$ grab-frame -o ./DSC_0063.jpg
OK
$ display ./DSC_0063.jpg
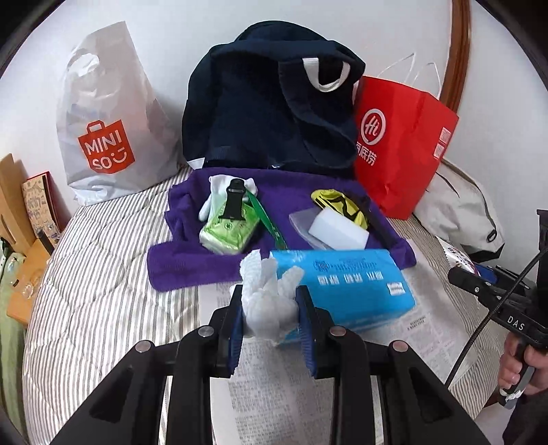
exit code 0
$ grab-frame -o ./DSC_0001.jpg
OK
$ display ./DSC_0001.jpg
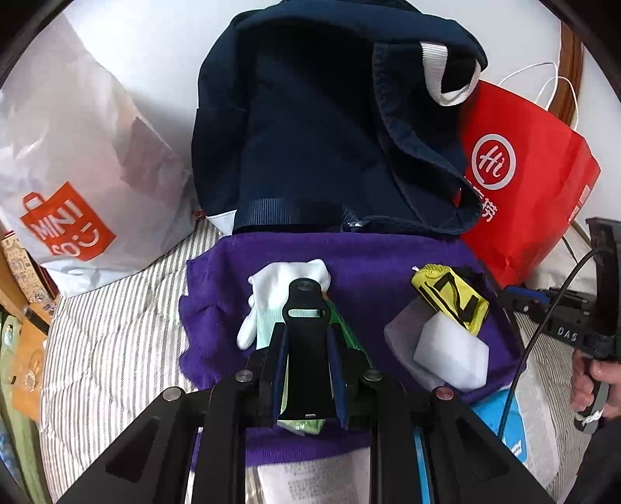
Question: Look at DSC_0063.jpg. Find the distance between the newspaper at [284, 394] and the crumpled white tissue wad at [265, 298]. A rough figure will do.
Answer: 5 in

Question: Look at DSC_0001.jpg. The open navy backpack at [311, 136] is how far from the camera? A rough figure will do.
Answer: 10 in

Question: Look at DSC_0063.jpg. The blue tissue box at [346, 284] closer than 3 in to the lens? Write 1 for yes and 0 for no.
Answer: 0

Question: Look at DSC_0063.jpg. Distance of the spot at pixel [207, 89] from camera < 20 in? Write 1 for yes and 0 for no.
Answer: 1

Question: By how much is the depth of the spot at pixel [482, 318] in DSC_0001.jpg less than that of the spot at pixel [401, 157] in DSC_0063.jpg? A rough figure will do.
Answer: 4 in

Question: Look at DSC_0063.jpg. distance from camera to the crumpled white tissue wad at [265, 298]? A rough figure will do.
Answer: 4 in

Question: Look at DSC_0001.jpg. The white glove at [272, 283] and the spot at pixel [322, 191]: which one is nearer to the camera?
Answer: The white glove at [272, 283]

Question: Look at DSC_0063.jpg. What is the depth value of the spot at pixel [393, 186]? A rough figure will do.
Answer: 14 in

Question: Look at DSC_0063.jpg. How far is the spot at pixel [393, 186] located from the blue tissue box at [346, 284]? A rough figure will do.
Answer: 11 in

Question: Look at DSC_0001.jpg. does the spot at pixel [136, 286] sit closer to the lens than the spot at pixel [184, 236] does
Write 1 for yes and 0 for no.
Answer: 1

